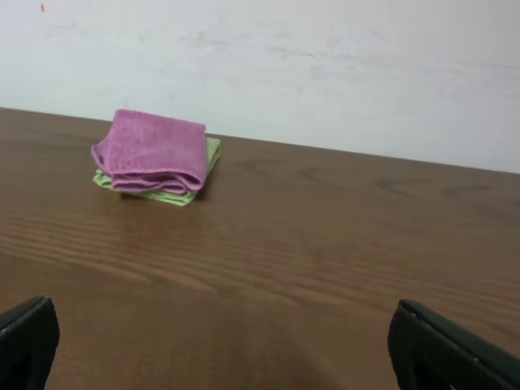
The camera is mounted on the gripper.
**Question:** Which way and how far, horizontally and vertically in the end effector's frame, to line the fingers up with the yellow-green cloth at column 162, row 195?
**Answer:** left by 71 mm, down by 126 mm

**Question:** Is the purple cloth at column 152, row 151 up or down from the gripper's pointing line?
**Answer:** down

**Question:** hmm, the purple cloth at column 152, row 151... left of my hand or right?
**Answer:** left

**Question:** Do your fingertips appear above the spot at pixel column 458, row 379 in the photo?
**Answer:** yes

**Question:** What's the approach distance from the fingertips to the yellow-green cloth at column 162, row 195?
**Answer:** roughly 320 mm

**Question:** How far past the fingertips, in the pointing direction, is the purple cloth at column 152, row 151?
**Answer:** roughly 331 mm

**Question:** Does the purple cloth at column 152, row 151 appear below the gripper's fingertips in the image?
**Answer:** no

